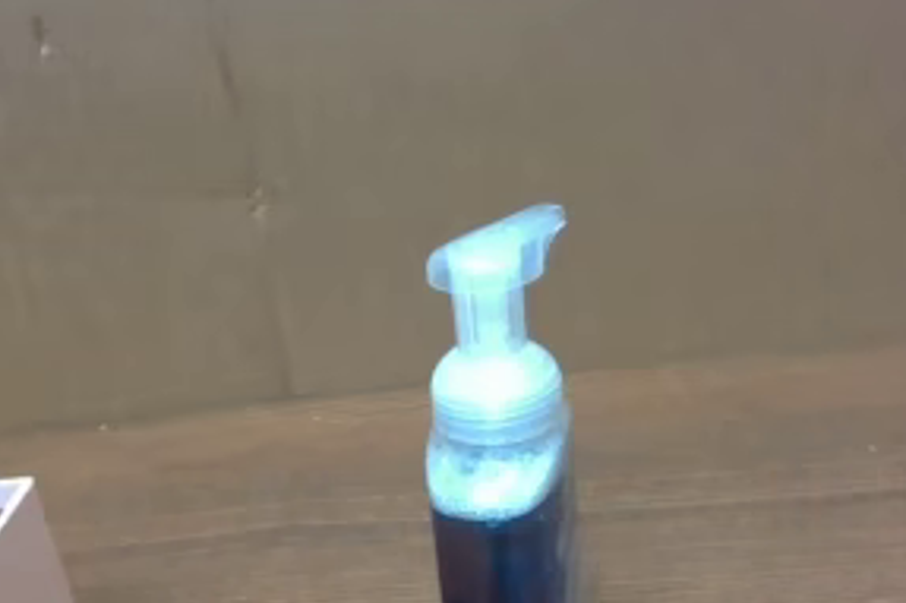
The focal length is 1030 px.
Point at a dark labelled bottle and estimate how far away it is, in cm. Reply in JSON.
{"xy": [497, 453], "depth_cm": 30.9}
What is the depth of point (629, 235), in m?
0.585
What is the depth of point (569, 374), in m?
0.626
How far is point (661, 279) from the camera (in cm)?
59.5
